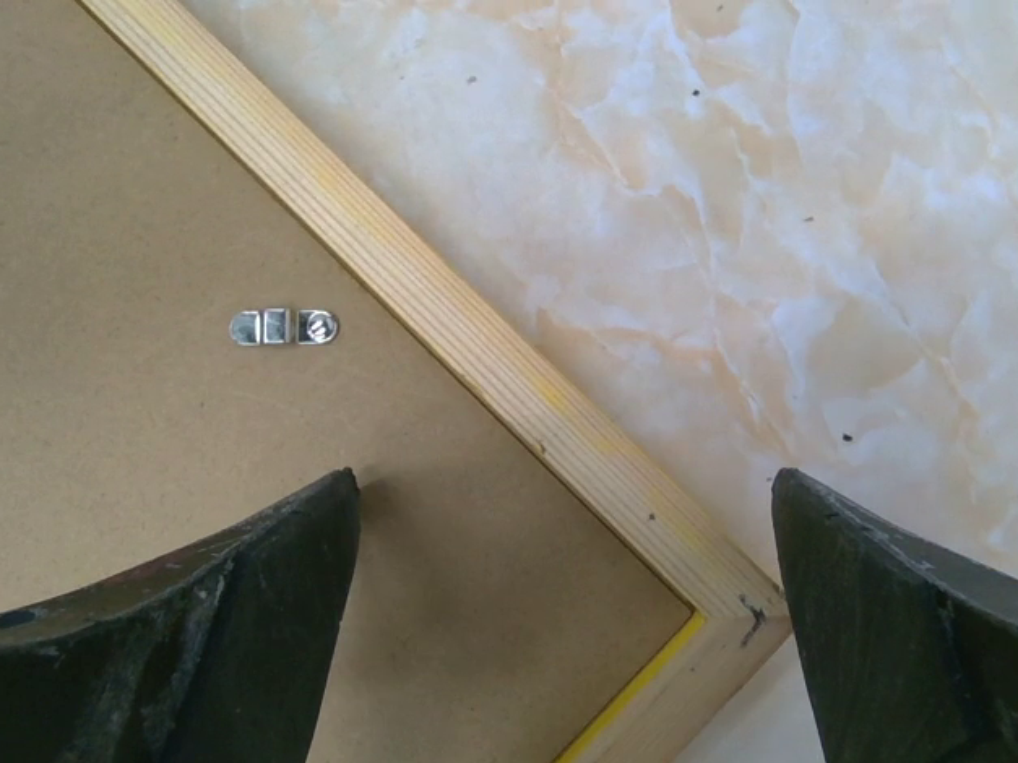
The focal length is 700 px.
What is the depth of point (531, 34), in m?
0.172
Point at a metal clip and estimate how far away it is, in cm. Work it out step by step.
Pixel: (262, 328)
Edge pixels: (231, 327), (338, 327)
Size in pixels = 338 - 231 = 107 px
True size ~ 2.4 cm
Distance = focal length * true size / size in pixels = 700 * 2.4 / 107 = 15.7 cm
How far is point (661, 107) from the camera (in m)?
0.171
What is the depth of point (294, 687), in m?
0.115
